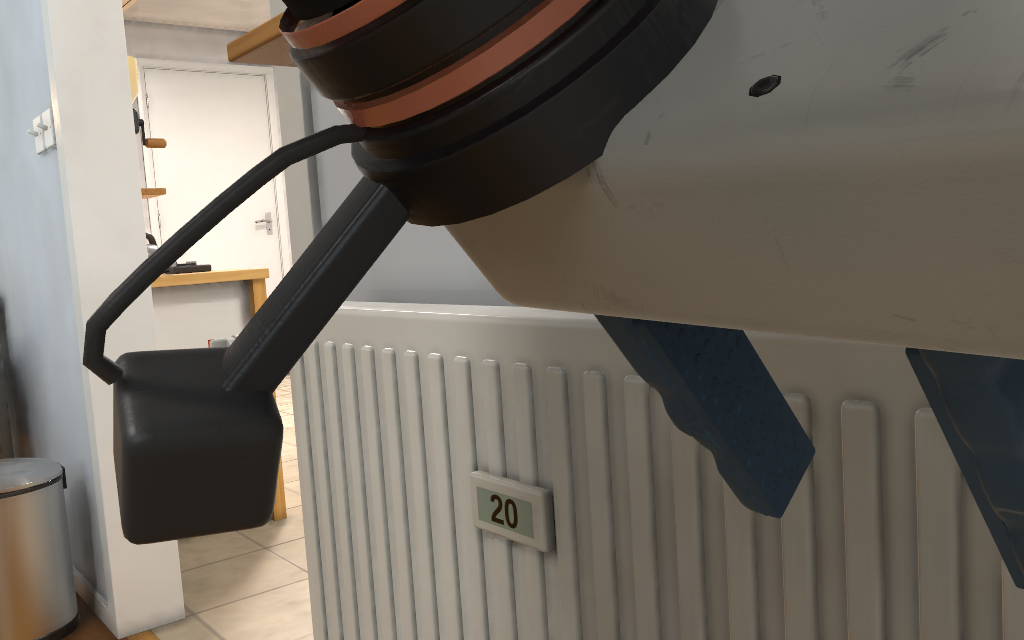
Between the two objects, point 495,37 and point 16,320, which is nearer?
point 495,37

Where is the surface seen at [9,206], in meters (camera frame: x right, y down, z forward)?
(-1.357, -0.306, 2.382)

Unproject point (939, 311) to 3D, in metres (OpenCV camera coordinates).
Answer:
(0.054, -0.001, 0.111)

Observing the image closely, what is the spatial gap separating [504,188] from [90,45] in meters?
1.973

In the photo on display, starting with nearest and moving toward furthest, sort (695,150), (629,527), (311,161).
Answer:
(695,150) < (629,527) < (311,161)

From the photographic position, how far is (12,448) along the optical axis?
104.26 inches

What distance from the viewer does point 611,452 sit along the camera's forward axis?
0.517 meters

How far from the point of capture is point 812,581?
0.416m

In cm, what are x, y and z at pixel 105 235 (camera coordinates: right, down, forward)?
(-85.1, -17.7, 184.7)

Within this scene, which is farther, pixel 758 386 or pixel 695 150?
pixel 758 386

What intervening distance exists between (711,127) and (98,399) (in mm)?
1961

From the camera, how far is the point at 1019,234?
0.310 feet

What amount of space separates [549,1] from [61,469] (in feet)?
6.950

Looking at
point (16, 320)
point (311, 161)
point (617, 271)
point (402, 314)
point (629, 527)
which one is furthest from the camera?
point (16, 320)

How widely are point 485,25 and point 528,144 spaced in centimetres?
1.7

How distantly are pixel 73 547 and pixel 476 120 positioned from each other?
2427mm

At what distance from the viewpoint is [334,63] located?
129mm

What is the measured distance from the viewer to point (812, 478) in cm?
41.2

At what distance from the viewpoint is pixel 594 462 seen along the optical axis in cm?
52.4

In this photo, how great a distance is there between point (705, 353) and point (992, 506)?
0.063 m

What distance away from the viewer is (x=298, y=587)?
2120 mm

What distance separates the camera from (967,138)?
90mm

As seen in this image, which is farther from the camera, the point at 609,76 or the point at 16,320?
the point at 16,320
